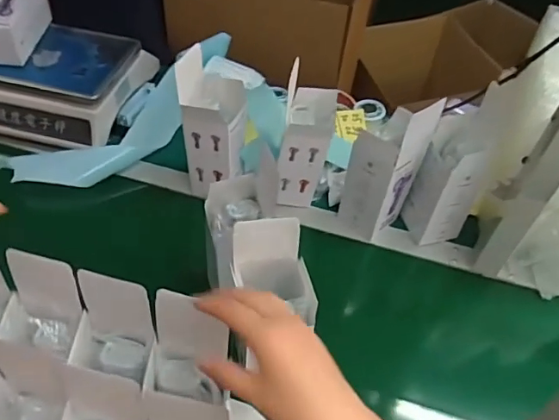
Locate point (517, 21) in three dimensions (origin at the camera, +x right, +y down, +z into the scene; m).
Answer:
(0.857, -0.681, 1.878)

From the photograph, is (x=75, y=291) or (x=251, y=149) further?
(x=251, y=149)

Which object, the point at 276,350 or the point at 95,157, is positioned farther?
the point at 95,157

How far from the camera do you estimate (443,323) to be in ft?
3.081

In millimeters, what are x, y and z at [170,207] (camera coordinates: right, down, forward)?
(-201, -5, 920)

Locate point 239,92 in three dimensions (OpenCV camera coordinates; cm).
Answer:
(-6.2, -17.8, 76.8)

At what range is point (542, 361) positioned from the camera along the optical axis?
0.874 metres

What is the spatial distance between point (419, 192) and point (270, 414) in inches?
21.09

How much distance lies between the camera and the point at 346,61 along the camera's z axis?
1343mm

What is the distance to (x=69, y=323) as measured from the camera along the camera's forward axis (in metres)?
0.469

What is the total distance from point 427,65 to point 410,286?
1.087m

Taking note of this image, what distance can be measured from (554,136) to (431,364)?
0.557 metres

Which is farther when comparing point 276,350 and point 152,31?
point 152,31

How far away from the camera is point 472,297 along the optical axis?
858mm

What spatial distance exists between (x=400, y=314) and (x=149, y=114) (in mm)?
609

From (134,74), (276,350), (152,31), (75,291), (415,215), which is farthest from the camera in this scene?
(152,31)

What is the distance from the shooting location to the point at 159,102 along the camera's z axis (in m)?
0.957

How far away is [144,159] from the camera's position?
879 millimetres

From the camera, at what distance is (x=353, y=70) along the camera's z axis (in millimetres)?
1376

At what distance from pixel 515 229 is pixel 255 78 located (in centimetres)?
51.9

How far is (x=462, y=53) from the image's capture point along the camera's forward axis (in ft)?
5.426

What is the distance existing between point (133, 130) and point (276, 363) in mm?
692

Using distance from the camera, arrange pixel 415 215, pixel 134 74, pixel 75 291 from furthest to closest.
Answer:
pixel 134 74 > pixel 415 215 > pixel 75 291
